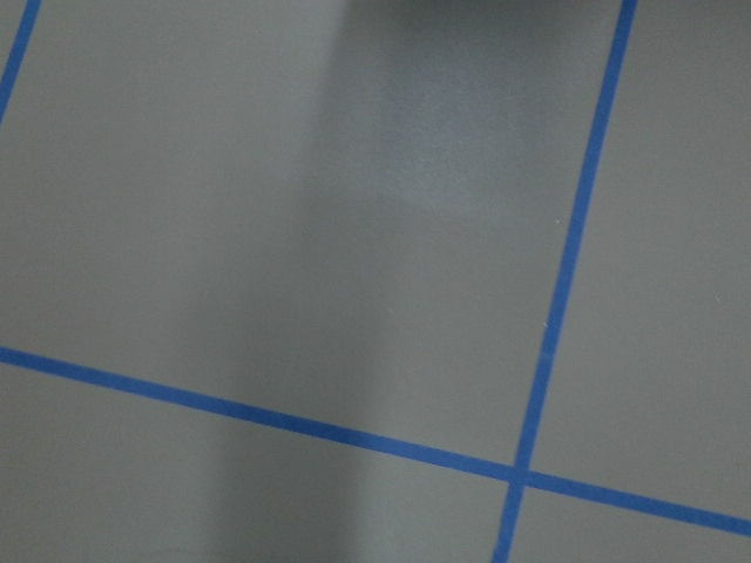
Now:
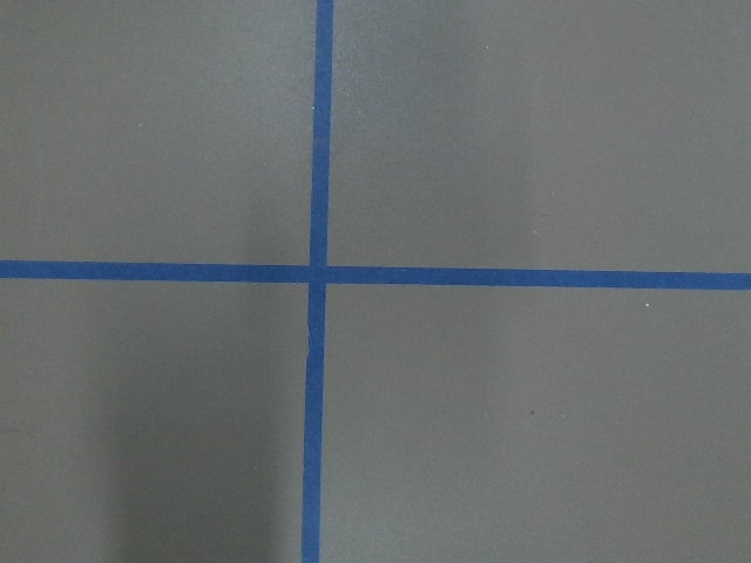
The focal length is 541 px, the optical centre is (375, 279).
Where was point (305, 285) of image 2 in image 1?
[505, 483]
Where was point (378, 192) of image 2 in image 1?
[589, 412]
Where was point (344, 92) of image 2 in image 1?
[576, 312]
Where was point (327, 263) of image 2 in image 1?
[530, 468]
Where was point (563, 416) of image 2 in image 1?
out of view
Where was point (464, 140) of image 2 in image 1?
[677, 379]
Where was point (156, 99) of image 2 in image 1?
[408, 285]
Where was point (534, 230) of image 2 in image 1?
[726, 478]
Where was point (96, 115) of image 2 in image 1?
[354, 289]
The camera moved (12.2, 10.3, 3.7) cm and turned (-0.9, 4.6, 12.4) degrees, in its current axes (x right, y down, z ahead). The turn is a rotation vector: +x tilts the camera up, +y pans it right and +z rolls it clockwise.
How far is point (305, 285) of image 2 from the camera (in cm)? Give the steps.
In image 1: (505, 483)
Lens distortion: small
Without the rotation = (505, 483) rotated by (0.9, -4.6, -12.4) degrees = (498, 443)
Parallax in x = 498 − 305 = 193 px
Pixels from centre = 498 − 375 = 123 px
Depth = (focal length × move right − pixels from centre × move ahead) / parallax = (541 × 12.2 − 123 × 3.7) / 193 = (6600.2 − 455.1) / 193 = 6145.1 / 193 = 31.8 cm
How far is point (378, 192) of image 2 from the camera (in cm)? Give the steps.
In image 1: (589, 412)
Lens distortion: small
Without the rotation = (589, 412) rotated by (0.9, -4.6, -12.4) degrees = (562, 357)
Parallax in x = 562 − 378 = 184 px
Pixels from centre = 562 − 375 = 187 px
Depth = (focal length × move right − pixels from centre × move ahead) / parallax = (541 × 12.2 − 187 × 3.7) / 184 = (6600.2 − 691.9) / 184 = 5908.3 / 184 = 32.1 cm
